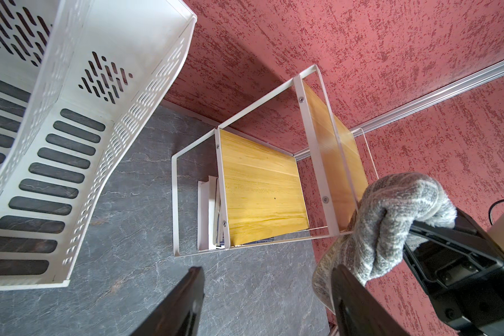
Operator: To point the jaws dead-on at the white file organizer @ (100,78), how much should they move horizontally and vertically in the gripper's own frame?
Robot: 250 mm to the left, then 72 mm up
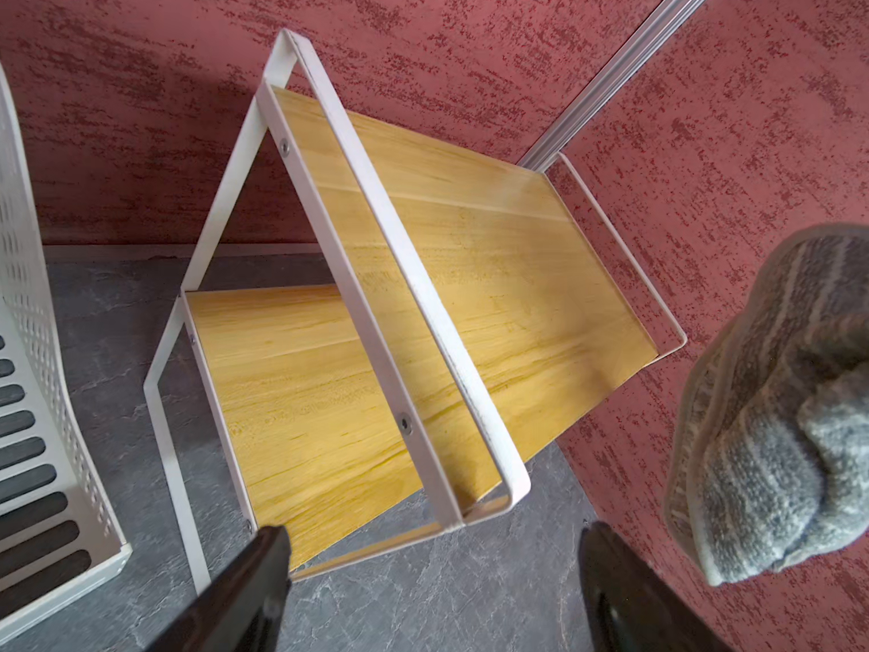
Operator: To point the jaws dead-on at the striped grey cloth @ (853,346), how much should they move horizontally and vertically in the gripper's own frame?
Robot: 142 mm to the right, then 23 mm up
